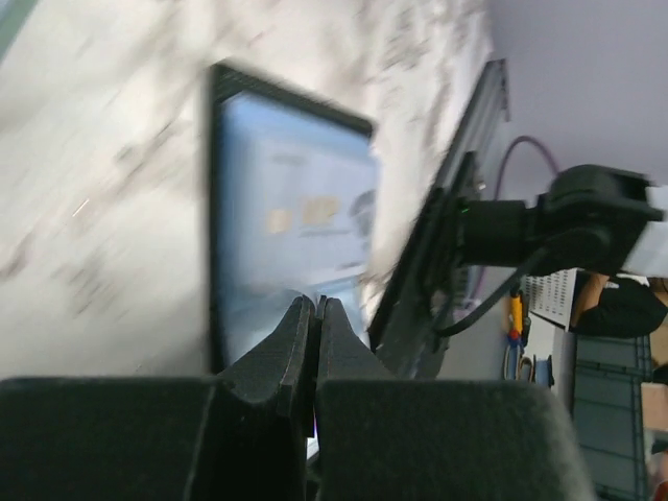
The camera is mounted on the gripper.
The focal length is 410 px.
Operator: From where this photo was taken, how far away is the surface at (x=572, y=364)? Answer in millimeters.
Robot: 2188 mm
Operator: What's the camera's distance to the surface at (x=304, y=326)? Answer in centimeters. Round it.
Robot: 11 cm
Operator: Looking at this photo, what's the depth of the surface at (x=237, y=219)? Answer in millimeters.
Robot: 136 mm
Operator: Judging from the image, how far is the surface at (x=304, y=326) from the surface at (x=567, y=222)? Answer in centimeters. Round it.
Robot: 27 cm
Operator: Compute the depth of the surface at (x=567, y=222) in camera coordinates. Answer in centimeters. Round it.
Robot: 31 cm
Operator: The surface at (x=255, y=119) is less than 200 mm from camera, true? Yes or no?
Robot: yes
